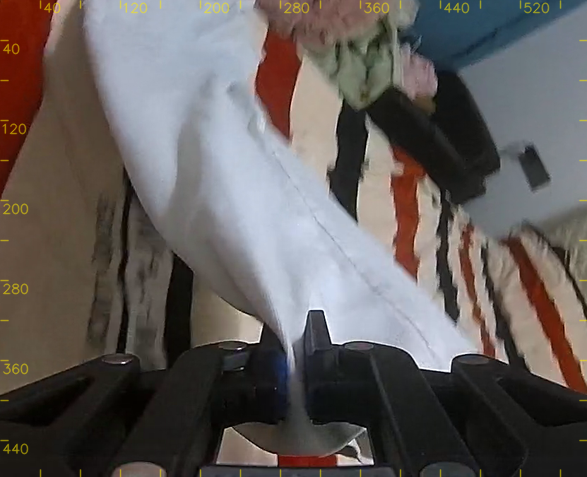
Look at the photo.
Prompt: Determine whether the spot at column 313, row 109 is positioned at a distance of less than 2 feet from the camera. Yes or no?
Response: no

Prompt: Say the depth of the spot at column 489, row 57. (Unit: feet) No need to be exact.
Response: 7

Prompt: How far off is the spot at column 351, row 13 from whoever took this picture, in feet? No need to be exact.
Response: 5

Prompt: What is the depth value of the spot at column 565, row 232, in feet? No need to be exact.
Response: 5

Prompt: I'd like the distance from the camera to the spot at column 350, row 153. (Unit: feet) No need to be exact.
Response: 3

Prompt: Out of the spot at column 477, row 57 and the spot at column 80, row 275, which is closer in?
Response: spot at column 80, row 275

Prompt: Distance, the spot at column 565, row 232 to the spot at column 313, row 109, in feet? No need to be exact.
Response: 4

